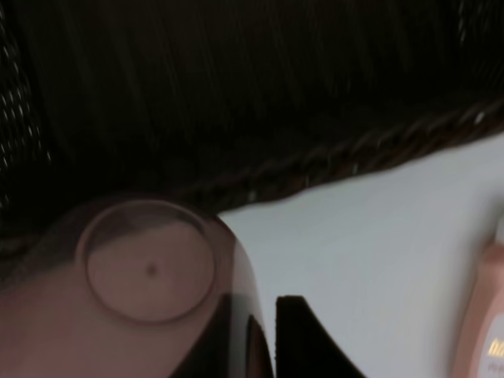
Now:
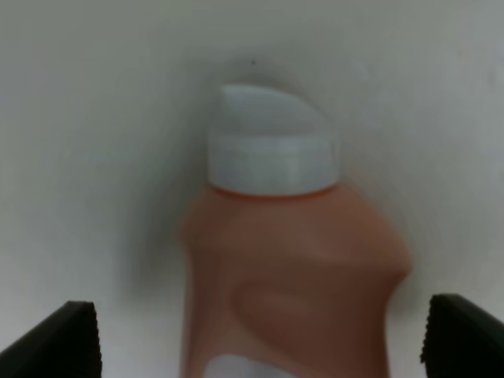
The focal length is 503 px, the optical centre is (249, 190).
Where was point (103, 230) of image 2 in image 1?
[436, 271]
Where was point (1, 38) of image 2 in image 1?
[409, 176]
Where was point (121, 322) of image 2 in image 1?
[434, 320]
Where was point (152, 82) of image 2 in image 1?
[477, 205]
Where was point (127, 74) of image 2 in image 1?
[466, 200]
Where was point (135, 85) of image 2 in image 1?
[468, 205]
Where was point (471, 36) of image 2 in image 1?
out of view
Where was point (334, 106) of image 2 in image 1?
out of view
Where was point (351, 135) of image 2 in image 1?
out of view
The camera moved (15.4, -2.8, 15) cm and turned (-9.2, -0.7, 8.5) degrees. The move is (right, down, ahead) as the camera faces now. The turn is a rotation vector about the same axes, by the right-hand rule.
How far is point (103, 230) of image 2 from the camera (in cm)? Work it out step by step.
In image 1: (436, 271)
Lens distortion: small
Without the rotation = (436, 271) rotated by (9.2, 0.7, -8.5) degrees = (445, 161)
Parallax in x = 445 - 103 = 342 px
Pixels from centre = 445 - 249 = 196 px
Depth = (focal length * move right - pixels from centre * move ahead) / parallax = (503 * 15.4 - 196 * 15) / 342 = (7746.2 - 2940) / 342 = 4806.2 / 342 = 14.1 cm
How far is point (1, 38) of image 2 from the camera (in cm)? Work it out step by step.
In image 1: (409, 176)
Lens distortion: small
Without the rotation = (409, 176) rotated by (9.2, 0.7, -8.5) degrees = (409, 69)
Parallax in x = 409 - 1 = 408 px
Pixels from centre = 409 - 249 = 160 px
Depth = (focal length * move right - pixels from centre * move ahead) / parallax = (503 * 15.4 - 160 * 15) / 408 = (7746.2 - 2400) / 408 = 5346.2 / 408 = 13.1 cm
